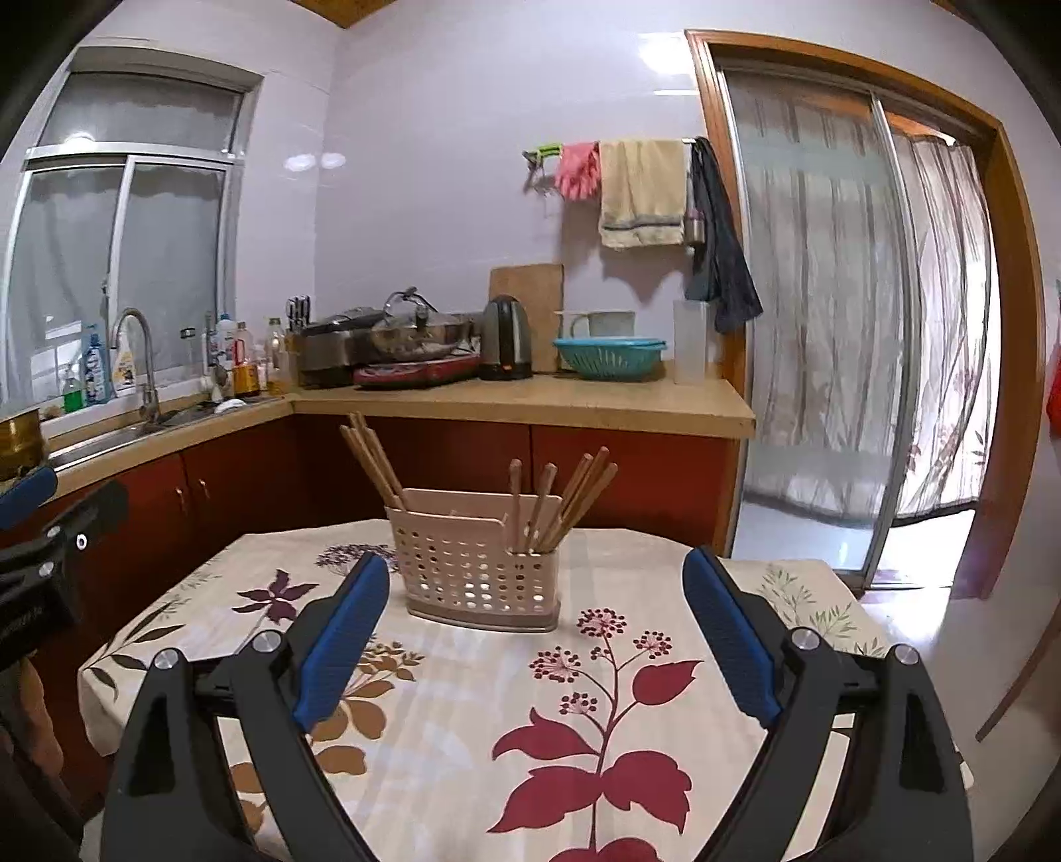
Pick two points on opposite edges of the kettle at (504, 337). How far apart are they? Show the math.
Real size ≈ 13.3 cm
Edges: (481, 337), (530, 337)
Size in the image = 530 − 481 = 49 px
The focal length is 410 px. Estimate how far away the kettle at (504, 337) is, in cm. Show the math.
Depth = focal length × real size ÷ size in the image = 410 × 13.3 ÷ 49 = 111.3 cm
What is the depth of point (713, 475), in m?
0.671
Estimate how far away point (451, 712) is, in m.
0.313
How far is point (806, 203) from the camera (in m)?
1.016
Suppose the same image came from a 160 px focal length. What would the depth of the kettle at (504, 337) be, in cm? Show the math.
Depth = focal length × real size ÷ size in the image = 160 × 13.3 ÷ 49 = 43.4 cm
